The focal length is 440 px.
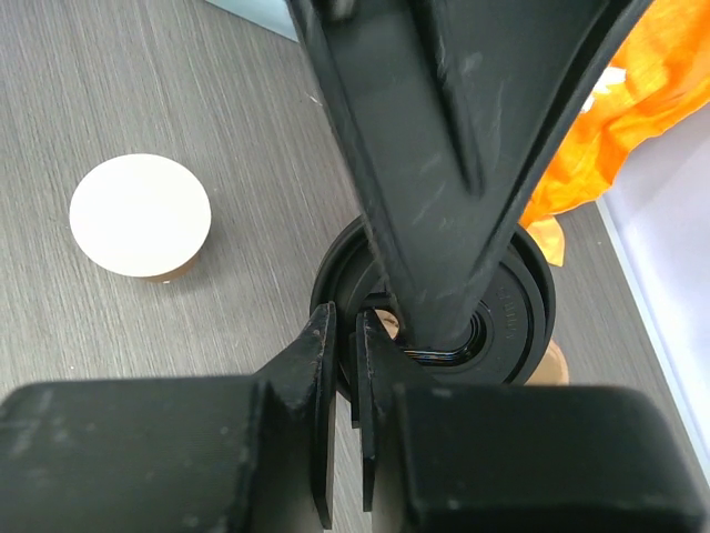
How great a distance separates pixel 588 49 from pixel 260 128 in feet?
1.279

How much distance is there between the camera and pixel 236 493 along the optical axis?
0.112 feet

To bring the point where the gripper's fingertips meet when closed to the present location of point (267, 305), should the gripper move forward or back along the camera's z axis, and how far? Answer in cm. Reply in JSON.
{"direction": "forward", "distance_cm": 24.9}

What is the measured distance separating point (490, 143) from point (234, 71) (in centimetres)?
41.7

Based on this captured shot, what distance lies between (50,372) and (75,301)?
58mm

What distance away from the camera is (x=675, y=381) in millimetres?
526

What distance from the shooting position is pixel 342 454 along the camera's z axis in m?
0.389

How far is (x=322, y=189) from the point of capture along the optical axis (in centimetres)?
44.1

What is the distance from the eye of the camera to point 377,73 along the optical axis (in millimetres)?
85

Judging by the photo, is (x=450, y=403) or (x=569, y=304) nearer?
(x=450, y=403)

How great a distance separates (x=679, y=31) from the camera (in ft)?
1.190

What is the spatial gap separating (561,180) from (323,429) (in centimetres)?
46.9

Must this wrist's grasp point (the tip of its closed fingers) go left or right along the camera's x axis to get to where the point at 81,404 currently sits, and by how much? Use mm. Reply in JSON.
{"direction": "left", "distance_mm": 18}

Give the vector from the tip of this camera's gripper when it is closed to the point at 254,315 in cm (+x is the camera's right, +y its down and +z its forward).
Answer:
(-9.0, 2.7, 24.4)

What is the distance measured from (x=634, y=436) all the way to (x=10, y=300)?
0.426m

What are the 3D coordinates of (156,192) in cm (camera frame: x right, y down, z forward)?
(-14.0, -5.1, 30.3)

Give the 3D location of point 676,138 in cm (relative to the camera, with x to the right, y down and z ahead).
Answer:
(35.7, -14.3, 48.0)

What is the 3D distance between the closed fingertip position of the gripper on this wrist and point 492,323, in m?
0.048

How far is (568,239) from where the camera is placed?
52.3 cm

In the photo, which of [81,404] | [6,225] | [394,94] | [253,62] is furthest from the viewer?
[253,62]

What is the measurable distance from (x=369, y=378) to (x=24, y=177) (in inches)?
16.01

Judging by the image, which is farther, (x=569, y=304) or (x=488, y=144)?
(x=569, y=304)

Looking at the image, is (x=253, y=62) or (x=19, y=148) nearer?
(x=19, y=148)

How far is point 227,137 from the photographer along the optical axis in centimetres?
42.4

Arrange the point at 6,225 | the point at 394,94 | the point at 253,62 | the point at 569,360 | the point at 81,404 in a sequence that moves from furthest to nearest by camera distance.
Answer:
the point at 569,360, the point at 253,62, the point at 6,225, the point at 394,94, the point at 81,404

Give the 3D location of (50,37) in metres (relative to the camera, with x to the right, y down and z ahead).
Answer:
(-0.280, -0.209, 0.394)

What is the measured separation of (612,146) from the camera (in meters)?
0.437
